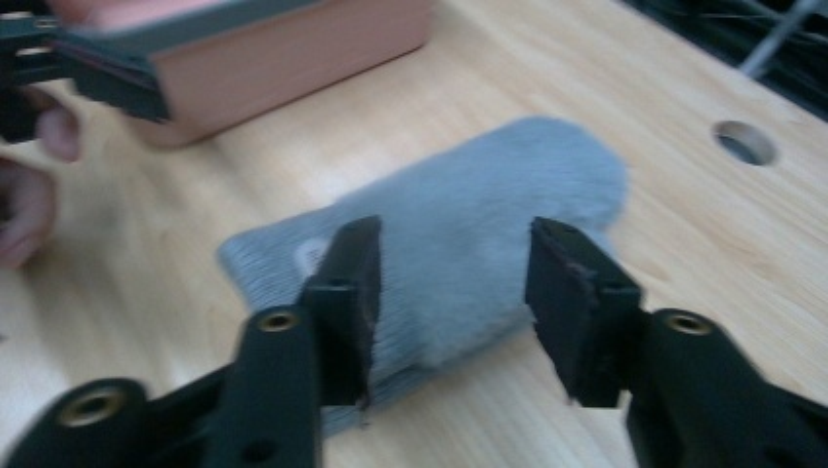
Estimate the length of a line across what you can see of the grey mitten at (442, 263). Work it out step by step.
Actual size ≈ 9.2 cm
Endpoints: (405, 171), (478, 349)
Size in pixels = sqrt((478 - 405)^2 + (349 - 171)^2) = 192 px
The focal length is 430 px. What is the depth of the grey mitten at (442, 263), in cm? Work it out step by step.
Depth = focal length * actual size / size in pixels = 430 * 9.2 / 192 = 20.6 cm
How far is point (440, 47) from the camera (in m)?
0.37
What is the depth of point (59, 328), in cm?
21.1
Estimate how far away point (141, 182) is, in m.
0.26
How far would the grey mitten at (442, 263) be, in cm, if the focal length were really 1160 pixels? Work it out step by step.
Depth = focal length * actual size / size in pixels = 1160 * 9.2 / 192 = 55.6 cm
